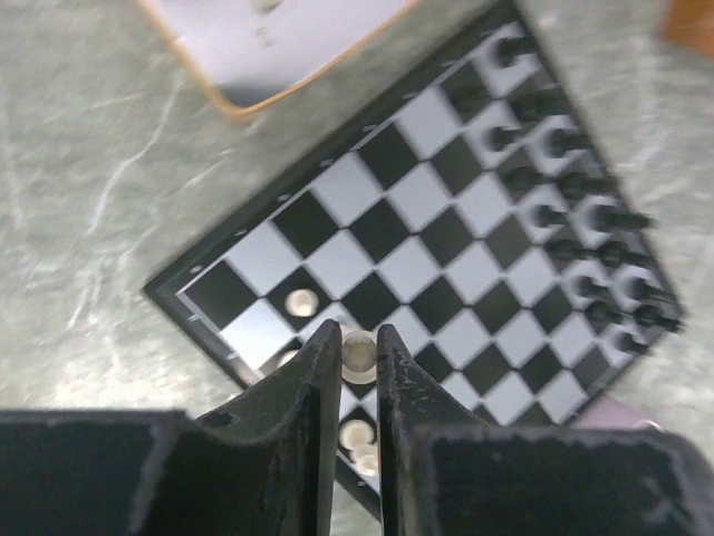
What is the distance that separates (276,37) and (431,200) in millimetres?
130

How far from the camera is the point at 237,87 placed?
276mm

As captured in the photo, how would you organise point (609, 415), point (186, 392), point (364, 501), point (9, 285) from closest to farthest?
point (9, 285) → point (186, 392) → point (364, 501) → point (609, 415)

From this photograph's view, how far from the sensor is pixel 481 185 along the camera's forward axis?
0.306 metres

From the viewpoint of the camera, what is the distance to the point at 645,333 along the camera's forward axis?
0.362m

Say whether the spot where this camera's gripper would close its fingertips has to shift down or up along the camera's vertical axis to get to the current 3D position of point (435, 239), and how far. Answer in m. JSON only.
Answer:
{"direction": "up", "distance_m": 0.036}

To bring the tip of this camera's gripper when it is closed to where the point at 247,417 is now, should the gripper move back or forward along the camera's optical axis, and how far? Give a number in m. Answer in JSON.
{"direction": "back", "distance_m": 0.073}

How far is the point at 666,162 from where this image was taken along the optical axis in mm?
358

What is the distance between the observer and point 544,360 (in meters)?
0.343

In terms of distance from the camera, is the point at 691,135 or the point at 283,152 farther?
the point at 691,135

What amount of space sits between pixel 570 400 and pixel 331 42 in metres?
0.301

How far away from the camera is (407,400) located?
0.084 meters

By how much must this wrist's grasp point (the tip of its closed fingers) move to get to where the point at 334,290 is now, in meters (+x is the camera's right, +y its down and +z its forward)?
(-0.015, -0.004, 0.146)

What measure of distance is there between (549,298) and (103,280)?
285 mm

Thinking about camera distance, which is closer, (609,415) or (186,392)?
(186,392)

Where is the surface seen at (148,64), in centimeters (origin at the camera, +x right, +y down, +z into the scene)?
(-11.2, -11.0, 26.5)

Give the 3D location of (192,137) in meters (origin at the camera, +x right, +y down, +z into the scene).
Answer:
(-0.092, -0.073, 0.276)

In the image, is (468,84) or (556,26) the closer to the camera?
(468,84)

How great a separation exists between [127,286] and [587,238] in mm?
300

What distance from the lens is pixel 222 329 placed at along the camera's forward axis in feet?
0.929

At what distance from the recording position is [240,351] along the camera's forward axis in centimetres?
28.8

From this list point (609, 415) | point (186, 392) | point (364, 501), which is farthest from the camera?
point (609, 415)

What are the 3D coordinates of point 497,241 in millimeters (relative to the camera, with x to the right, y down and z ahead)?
(93, -17, 315)

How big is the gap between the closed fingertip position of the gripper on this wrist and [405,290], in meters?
0.160

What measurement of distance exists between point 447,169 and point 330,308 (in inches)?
4.44

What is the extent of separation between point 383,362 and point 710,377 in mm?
443

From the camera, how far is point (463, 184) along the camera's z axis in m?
0.302
